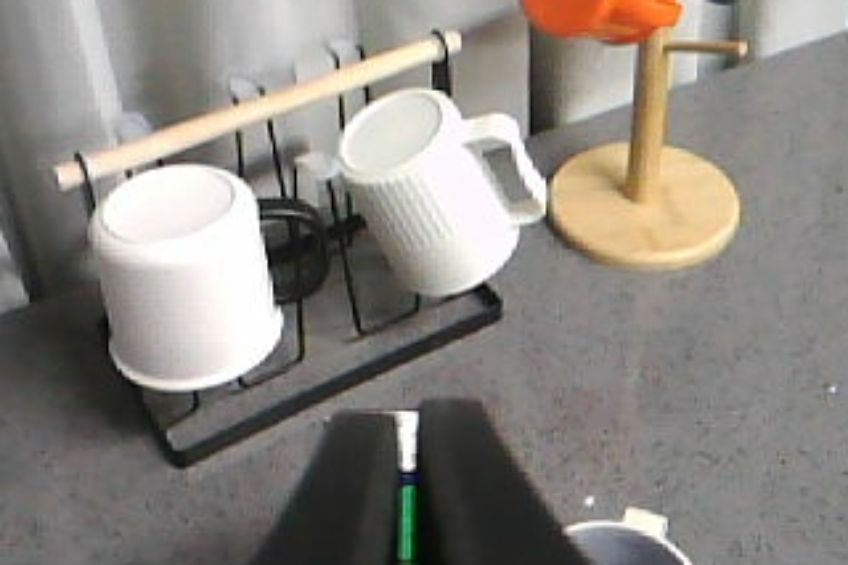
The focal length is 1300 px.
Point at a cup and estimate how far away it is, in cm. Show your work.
Position in the image: (443, 218)
Edge pixels: (400, 91), (491, 273)
Size in the image = √((491 − 400)² + (273 − 91)²) = 203 px
Actual size ≈ 12.0 cm
Depth = focal length × actual size / size in the image = 1300 × 12.0 / 203 = 76.8 cm
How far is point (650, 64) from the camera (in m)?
0.809
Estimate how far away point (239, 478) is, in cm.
73.4
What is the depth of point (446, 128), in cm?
71.6
